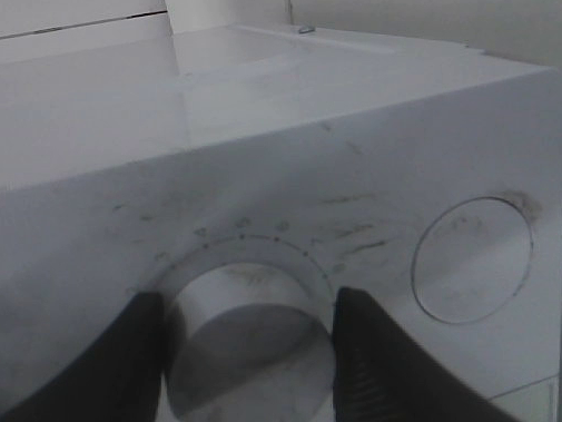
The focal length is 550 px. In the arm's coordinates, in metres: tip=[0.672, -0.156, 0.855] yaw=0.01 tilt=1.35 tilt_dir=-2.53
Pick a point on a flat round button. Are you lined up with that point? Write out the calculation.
Flat round button: pixel (472, 261)
Spot straight below the gripper: (246, 331)
Gap right in the picture: about -0.007 m, ignoring height (the point only appears right of the landing spot because of the viewpoint)
Gap up in the picture: about -0.011 m, ignoring height (the point only appears above the landing spot because of the viewpoint)
Picture right, in the arm's axes = (cos(yaw), sin(yaw)) = (cos(0.01), sin(0.01)) = (1.000, 0.010)
Picture up, in the arm's axes = (-sin(yaw), cos(yaw)) = (-0.010, 1.000)
Move = gap right * picture right + gap up * picture up = -0.007 * (1.000, 0.010) + (-0.011) * (-0.010, 1.000) = (-0.007, -0.011) m
Goal = tip + move = (0.672, -0.156) + (-0.007, -0.011) = (0.665, -0.167) m
Distance to move = sqrt((-0.007)^2 + (-0.011)^2) = 0.013 m
Lined up (within 0.02 m)? 0.013 < 0.02, so yes
